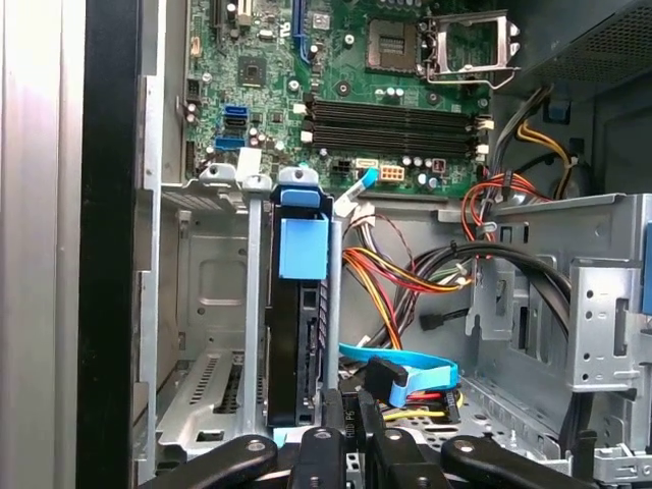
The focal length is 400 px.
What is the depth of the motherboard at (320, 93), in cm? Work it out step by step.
Real size: about 24.1 cm
Edge pixels: (187, 89), (489, 99)
Size in pixels = sqrt((489 - 187)^2 + (99 - 89)^2) = 302 px
Distance = focal length * real size / size in pixels = 400 * 24.1 / 302 = 31.9 cm
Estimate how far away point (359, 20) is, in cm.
31.7
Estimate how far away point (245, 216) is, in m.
0.321
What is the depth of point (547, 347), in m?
0.266
